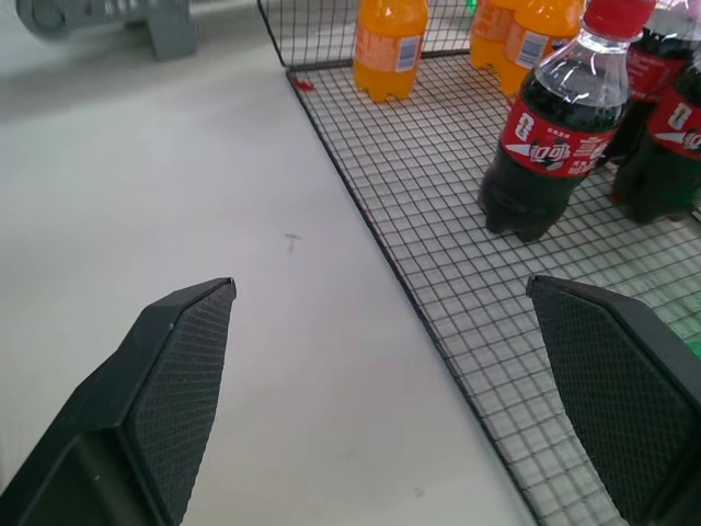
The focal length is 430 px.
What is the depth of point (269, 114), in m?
0.39
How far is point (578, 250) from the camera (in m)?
0.32
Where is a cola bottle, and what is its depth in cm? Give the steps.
Pixel: (549, 143)
Opposite edges: (519, 91), (613, 134)
Size in the image = sqrt((613 - 519)^2 + (134 - 91)^2) = 103 px
Actual size ≈ 6.0 cm
Depth = focal length * actual size / size in the image = 430 * 6.0 / 103 = 25.0 cm
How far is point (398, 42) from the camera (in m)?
0.38
